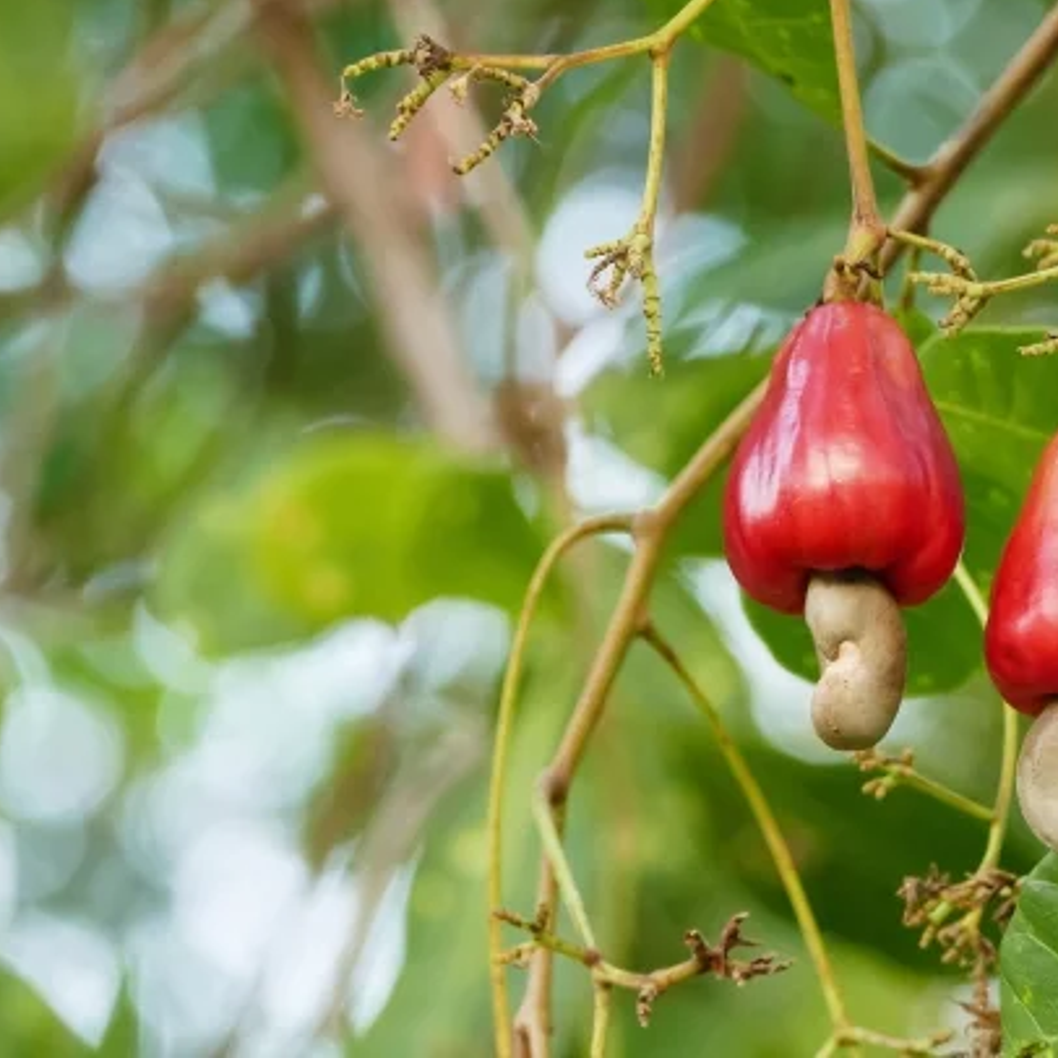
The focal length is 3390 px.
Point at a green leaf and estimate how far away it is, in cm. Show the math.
Pixel: (347, 543)
Opposite edges: (160, 577), (519, 509)
Size in the image = sqrt((519 - 160)**2 + (577 - 509)**2) = 365 px
Actual size ~ 11.0 cm
Depth = focal length * actual size / size in the image = 3390 * 11.0 / 365 = 102.2 cm
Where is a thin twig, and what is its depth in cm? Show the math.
Pixel: (509, 725)
Opposite edges: (499, 1054), (561, 532)
Size in the image = sqrt((561 - 499)**2 + (1054 - 532)**2) = 526 px
Actual size ~ 10.3 cm
Depth = focal length * actual size / size in the image = 3390 * 10.3 / 526 = 66.4 cm
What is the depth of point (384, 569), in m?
1.022
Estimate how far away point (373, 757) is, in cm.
138.2
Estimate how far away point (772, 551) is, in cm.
57.8
